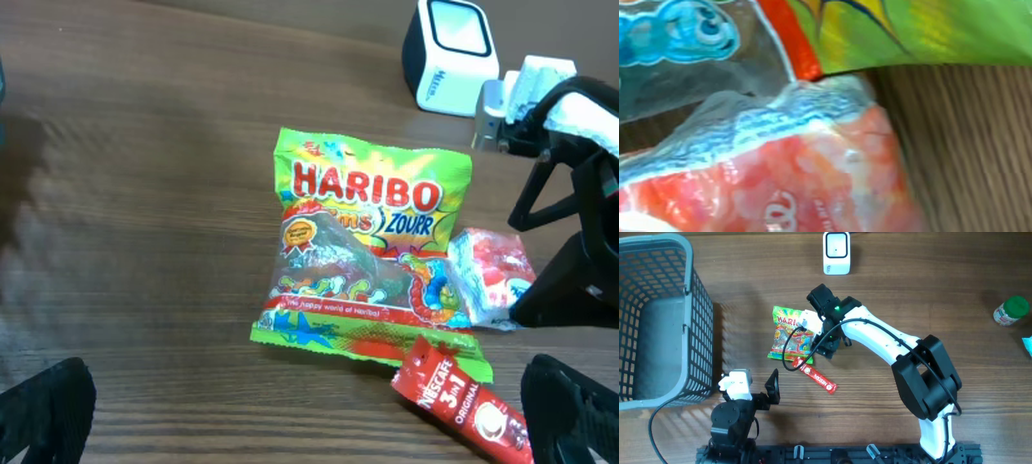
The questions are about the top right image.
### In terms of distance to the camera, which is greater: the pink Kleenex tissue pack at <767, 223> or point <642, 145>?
Point <642, 145>.

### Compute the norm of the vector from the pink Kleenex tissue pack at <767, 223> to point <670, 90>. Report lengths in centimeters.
About 3.6 centimeters.

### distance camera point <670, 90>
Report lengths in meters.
About 0.094 meters.

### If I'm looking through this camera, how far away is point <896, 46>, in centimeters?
About 8.2 centimeters.

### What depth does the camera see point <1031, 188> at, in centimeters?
About 13.8 centimeters.

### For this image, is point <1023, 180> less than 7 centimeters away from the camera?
No.

